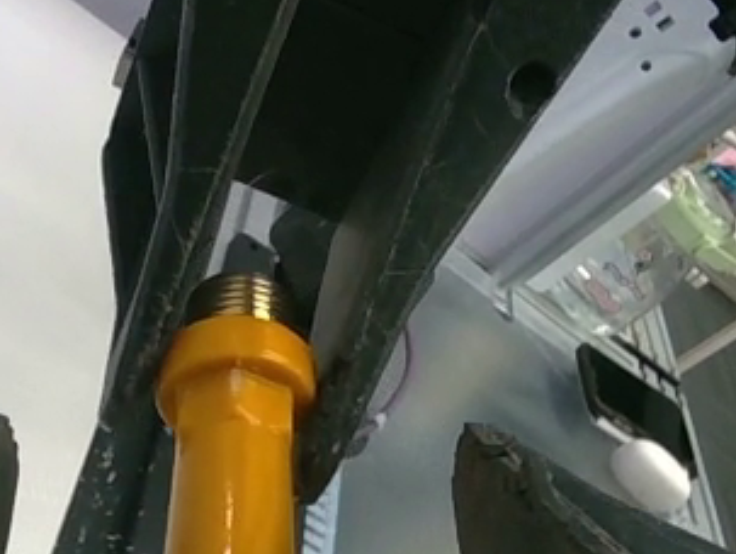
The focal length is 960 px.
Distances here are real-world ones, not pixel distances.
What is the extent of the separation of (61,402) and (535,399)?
48.2 cm

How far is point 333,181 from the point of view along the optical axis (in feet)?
0.60

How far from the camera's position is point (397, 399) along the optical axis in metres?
0.71

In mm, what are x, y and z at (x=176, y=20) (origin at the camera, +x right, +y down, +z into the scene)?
(-41, -55, 202)

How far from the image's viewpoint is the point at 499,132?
162mm

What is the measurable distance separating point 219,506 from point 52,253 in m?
0.46

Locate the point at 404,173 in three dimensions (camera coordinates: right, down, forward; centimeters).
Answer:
(0.6, -1.7, 16.3)

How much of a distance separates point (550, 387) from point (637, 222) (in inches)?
7.58

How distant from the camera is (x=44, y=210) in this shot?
57.0 cm

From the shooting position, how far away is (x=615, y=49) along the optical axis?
0.51 m

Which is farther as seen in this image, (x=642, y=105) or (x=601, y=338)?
(x=601, y=338)

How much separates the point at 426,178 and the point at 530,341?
779 millimetres

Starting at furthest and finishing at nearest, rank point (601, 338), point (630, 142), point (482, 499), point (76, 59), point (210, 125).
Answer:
point (601, 338) > point (630, 142) > point (76, 59) > point (210, 125) > point (482, 499)

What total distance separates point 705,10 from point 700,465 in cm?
60.0

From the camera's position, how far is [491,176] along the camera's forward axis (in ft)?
0.54

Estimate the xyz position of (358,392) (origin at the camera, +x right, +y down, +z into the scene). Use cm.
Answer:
(-0.2, 1.9, 15.7)

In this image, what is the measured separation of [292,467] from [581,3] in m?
0.09

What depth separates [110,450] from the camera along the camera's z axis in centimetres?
49.9

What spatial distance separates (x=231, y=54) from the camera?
0.504 ft

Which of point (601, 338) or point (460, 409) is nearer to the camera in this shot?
point (460, 409)

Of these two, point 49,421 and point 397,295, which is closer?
point 397,295

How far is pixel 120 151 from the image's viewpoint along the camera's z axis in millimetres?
200

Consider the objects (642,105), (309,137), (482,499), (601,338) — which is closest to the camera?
(482,499)
